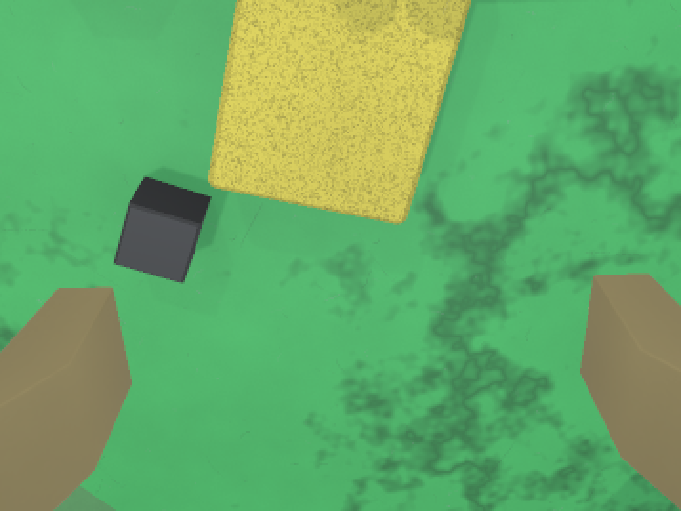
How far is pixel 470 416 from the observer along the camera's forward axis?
1.155 feet

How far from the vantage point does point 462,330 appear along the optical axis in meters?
0.328

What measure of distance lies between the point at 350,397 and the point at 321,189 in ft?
0.425

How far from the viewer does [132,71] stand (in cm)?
26.8

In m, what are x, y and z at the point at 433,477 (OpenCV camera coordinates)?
(0.048, 0.113, 0.371)

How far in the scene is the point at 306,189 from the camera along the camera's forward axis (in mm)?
253

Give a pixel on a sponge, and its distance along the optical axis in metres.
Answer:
(344, 31), 0.227 metres

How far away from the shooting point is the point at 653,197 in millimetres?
297

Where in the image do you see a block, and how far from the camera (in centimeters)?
[161, 229], 27.0 centimeters

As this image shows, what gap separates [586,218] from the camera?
0.301 metres

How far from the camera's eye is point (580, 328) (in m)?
0.328

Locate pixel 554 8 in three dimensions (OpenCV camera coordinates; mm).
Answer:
(79, -91, 259)

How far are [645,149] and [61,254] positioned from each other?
0.808 ft

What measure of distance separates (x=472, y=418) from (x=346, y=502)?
0.082m

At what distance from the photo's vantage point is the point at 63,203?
294mm
